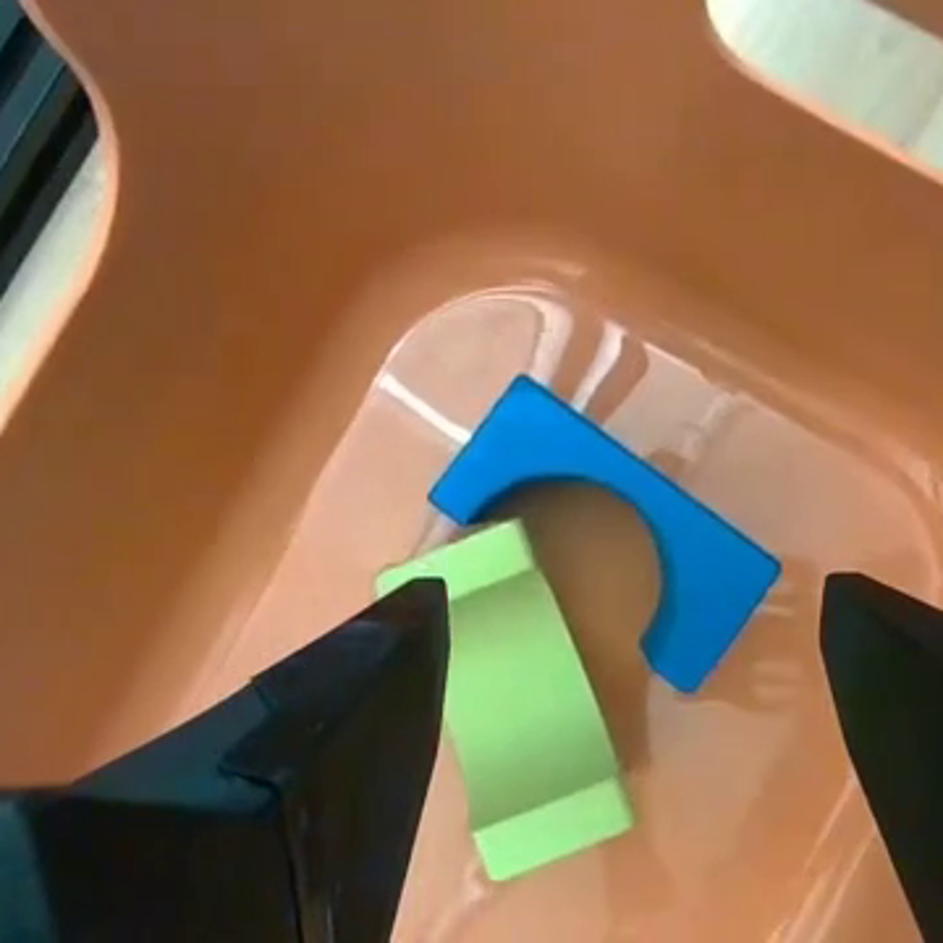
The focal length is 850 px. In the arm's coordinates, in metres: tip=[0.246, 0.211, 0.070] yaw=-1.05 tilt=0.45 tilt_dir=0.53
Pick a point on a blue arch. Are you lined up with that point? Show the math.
Blue arch: pixel (637, 467)
Spot straight below the gripper: (611, 602)
Error right in the picture ≈ 0.003 m
Error up in the picture ≈ 0.026 m
Picture right, in the arm's axes = (cos(yaw), sin(yaw)) = (cos(-1.05), sin(-1.05)) = (0.498, -0.867)
Picture up, in the arm's axes = (-sin(yaw), cos(yaw)) = (0.867, 0.498)
Move = error right · picture right + error up · picture up = 0.003 · (0.498, -0.867) + 0.026 · (0.867, 0.498) = (0.024, 0.010) m
New position = tip + move = (0.246, 0.211) + (0.024, 0.010) = (0.270, 0.221) m
Distance to move = √(0.024² + 0.010²) = 0.026 m
Lined up (within 0.02 m)? 0.026 ≥ 0.02, so no
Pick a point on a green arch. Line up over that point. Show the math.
Green arch: pixel (514, 692)
Spot straight below the gripper: (611, 602)
Error right in the picture ≈ -0.019 m
Error up in the picture ≈ -0.015 m
Picture right, in the arm's axes = (cos(yaw), sin(yaw)) = (cos(-1.05), sin(-1.05)) = (0.498, -0.867)
Picture up, in the arm's axes = (-sin(yaw), cos(yaw)) = (0.867, 0.498)
Move = error right · picture right + error up · picture up = -0.019 · (0.498, -0.867) + (-0.015) · (0.867, 0.498) = (-0.022, 0.009) m
New position = tip + move = (0.246, 0.211) + (-0.022, 0.009) = (0.224, 0.220) m
Distance to move = √((-0.022)² + 0.009²) = 0.024 m
Lined up already (within 0.02 m)? 0.024 ≥ 0.02, so no
